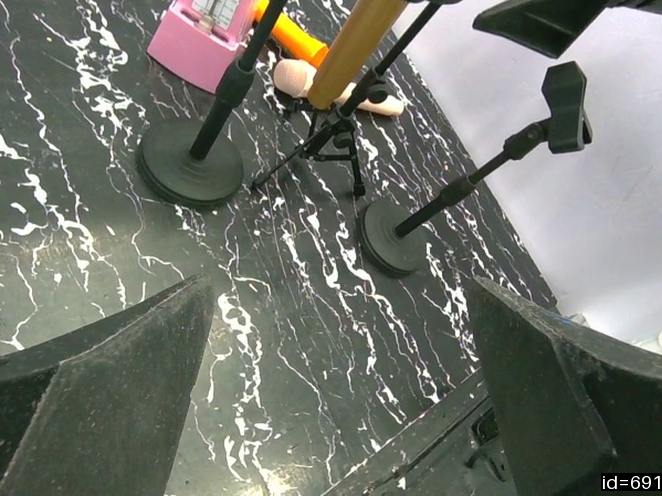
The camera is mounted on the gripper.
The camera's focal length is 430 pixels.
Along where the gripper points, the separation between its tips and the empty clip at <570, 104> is 10.1 inches.
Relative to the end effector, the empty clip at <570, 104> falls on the right.
